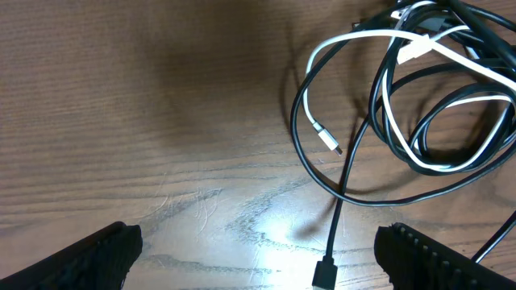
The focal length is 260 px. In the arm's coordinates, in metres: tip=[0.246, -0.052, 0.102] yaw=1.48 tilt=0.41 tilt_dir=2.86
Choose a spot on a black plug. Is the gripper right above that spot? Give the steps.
Black plug: at (325, 275)
Spot straight below the gripper: (246, 179)
Gap right in the picture ≈ 0.059 m
Gap up in the picture ≈ -0.069 m
Picture right, in the arm's axes = (cos(yaw), sin(yaw)) = (cos(1.48), sin(1.48)) = (0.091, 0.996)
Picture up, in the arm's axes = (-sin(yaw), cos(yaw)) = (-0.996, 0.091)
Move = gap right × picture right + gap up × picture up = 0.059 × (0.091, 0.996) + (-0.069) × (-0.996, 0.091) = (0.074, 0.052) m
New position = tip + move = (0.246, -0.052) + (0.074, 0.052) = (0.320, 0.000) m
Distance to move = √(0.074² + 0.052²) = 0.090 m
Lined up (within 0.02 m)? 0.090 ≥ 0.02, so no
